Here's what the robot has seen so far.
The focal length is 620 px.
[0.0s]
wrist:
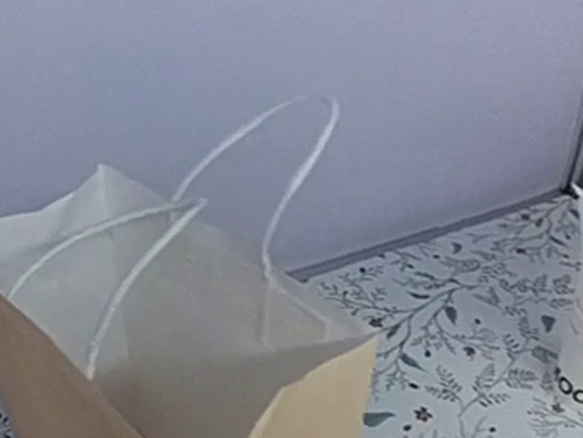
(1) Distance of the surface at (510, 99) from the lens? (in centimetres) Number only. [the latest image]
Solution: 80.2
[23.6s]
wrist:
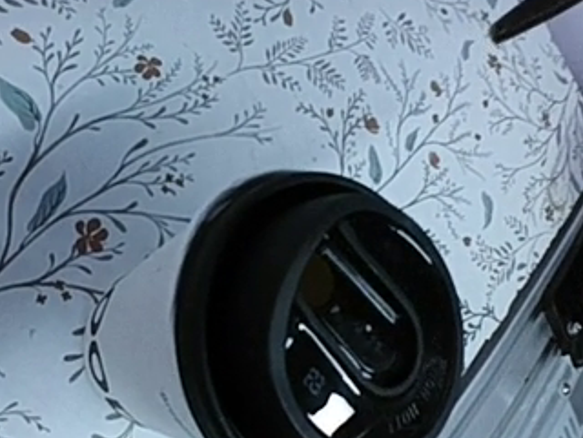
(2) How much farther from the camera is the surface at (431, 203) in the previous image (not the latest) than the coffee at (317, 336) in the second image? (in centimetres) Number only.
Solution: 68.0
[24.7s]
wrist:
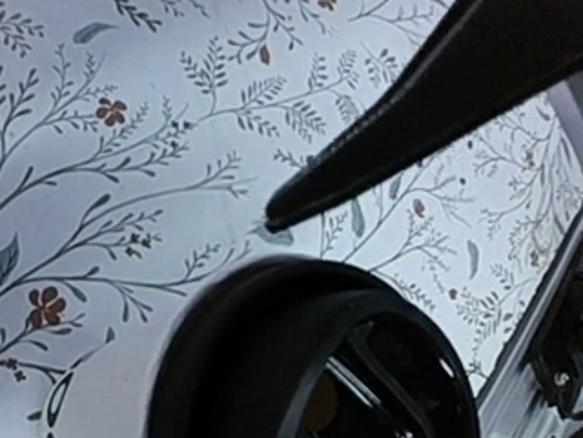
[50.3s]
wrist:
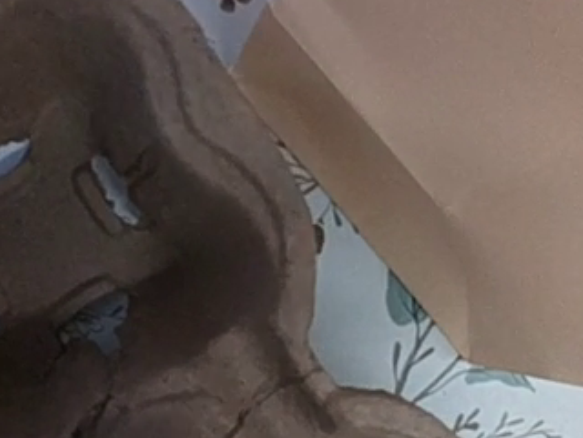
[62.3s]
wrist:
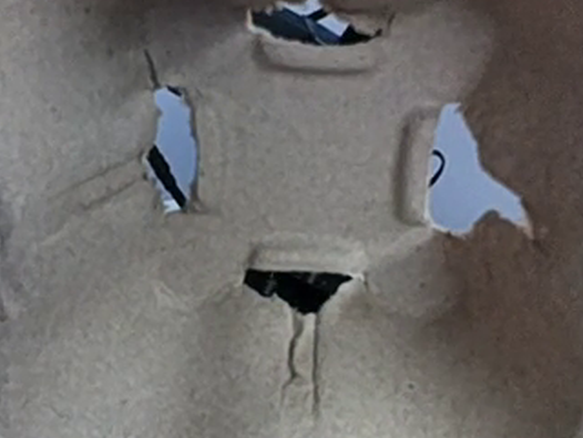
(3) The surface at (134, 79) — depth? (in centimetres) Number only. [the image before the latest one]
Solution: 12.2
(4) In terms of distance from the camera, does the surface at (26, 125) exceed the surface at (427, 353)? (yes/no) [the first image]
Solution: no
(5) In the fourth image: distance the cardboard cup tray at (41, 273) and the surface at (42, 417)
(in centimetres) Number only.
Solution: 3.9
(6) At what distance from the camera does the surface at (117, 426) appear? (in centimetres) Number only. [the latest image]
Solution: 8.9
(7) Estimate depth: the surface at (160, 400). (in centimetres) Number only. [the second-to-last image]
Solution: 11.5
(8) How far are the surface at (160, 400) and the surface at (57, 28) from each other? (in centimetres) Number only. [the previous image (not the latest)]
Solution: 7.9
